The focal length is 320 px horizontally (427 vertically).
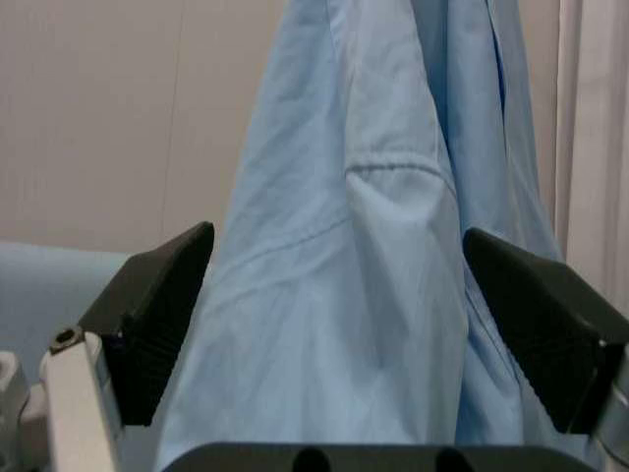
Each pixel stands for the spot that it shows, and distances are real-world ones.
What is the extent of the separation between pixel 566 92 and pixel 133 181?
116.8 centimetres

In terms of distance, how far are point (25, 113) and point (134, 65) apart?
18.5 cm

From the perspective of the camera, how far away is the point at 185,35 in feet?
2.079

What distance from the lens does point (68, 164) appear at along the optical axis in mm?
560

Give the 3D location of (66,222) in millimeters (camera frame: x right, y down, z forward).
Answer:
(-434, -20, 557)

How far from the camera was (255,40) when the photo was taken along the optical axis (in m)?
0.683

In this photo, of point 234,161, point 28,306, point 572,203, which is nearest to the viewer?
point 28,306

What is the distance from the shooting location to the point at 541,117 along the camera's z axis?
0.952 metres

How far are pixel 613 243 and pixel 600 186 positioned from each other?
0.121 meters

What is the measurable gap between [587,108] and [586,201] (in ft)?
0.640

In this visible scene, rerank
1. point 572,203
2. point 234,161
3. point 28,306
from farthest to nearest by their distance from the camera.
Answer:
point 572,203 > point 234,161 > point 28,306

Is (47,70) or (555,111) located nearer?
(47,70)

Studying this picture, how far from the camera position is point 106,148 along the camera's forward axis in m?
0.583

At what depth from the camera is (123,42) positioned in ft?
1.949

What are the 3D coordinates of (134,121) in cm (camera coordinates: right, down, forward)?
(-33.8, -16.6, 60.1)

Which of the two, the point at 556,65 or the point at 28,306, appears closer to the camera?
the point at 28,306

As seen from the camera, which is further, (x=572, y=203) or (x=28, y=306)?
(x=572, y=203)

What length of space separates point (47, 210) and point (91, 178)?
0.260 ft

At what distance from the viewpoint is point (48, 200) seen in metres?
0.548

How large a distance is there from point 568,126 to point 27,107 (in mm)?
1308

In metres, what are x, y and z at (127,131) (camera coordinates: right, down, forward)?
(-0.349, -0.151, 0.596)

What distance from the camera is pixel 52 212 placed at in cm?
54.9

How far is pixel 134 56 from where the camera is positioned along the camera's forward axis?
0.601 meters
